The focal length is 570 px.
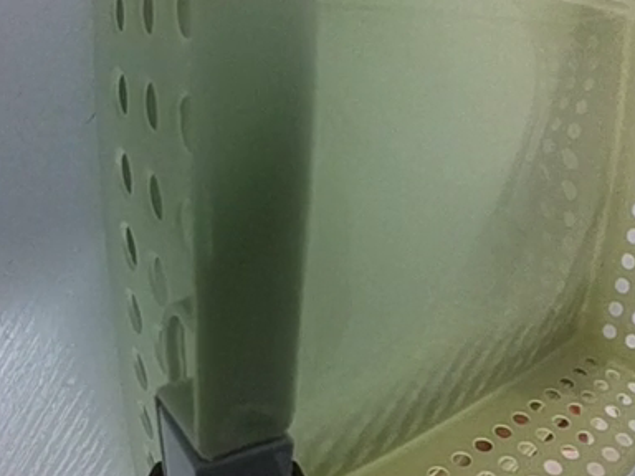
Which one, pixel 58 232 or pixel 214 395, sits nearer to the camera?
pixel 214 395

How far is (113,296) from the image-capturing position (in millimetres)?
131

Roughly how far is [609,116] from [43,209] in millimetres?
264

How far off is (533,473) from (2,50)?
0.811 ft

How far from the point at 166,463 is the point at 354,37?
12.2 centimetres

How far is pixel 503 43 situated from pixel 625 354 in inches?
7.93

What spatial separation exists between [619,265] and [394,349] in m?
0.167

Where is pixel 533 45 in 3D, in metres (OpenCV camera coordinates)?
(0.088, -0.074, 0.205)

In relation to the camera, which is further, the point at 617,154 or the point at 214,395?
the point at 617,154

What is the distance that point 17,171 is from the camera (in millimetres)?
108

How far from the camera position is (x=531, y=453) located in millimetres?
233

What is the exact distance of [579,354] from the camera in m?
0.298

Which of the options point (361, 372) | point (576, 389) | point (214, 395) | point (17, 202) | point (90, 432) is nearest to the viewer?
point (214, 395)

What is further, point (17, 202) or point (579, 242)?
point (579, 242)

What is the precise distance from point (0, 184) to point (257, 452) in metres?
0.082

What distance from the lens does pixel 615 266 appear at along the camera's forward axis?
0.290 metres

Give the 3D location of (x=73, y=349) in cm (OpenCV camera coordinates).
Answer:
(-6.0, 2.9, 12.9)

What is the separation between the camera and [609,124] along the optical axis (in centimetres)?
26.4

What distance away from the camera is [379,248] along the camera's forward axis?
181 millimetres

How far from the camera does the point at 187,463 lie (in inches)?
2.45

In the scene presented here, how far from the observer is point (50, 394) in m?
0.129

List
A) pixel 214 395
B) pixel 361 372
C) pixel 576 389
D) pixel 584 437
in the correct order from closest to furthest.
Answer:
pixel 214 395 < pixel 361 372 < pixel 584 437 < pixel 576 389

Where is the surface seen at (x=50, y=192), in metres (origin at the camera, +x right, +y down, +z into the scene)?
(-0.058, -0.010, 0.114)
